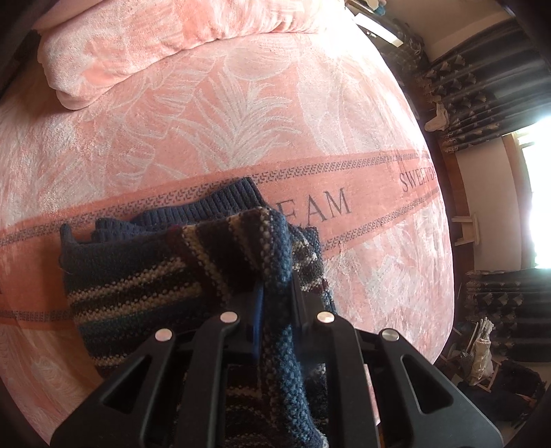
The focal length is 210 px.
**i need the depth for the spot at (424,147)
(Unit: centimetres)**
Roughly 50.8 cm.

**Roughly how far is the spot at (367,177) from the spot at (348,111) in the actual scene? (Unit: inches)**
Roughly 5.5 in.

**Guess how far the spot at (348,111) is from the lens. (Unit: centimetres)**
Roughly 35.8 cm.

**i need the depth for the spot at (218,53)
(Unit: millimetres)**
Roughly 260 mm.

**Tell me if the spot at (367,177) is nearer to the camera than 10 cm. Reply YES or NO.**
NO.

